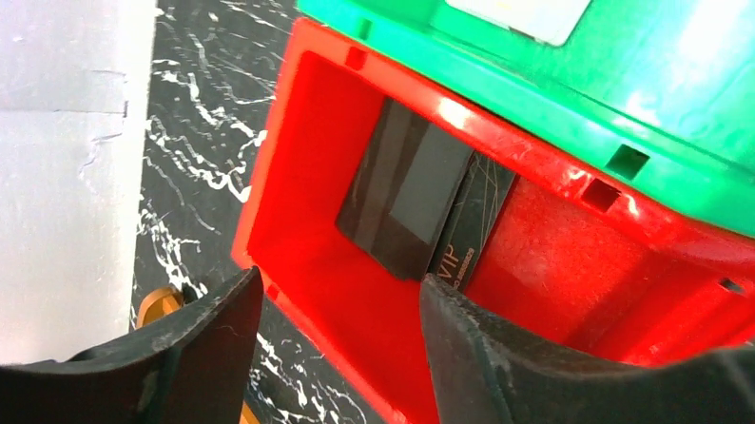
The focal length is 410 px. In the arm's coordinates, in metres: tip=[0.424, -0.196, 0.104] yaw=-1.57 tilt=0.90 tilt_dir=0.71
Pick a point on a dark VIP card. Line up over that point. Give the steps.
Dark VIP card: at (490, 178)
Going straight down, the gripper lands at: (439, 238)
Offset right in the picture ~ 0.023 m
Offset up in the picture ~ 0.032 m
Picture right, in the arm's axes = (cos(yaw), sin(yaw)) = (cos(-1.57), sin(-1.57)) = (0.001, -1.000)
Picture up, in the arm's axes = (-sin(yaw), cos(yaw)) = (1.000, 0.001)
Move = offset right * picture right + offset up * picture up = 0.023 * (0.001, -1.000) + 0.032 * (1.000, 0.001) = (0.032, -0.023) m
New position = tip + move = (0.424, -0.196) + (0.032, -0.023) = (0.456, -0.219) m
Length of the move = sqrt(0.032**2 + (-0.023)**2) = 0.039 m
Already lined up (within 0.02 m)? 0.039 >= 0.02, so no
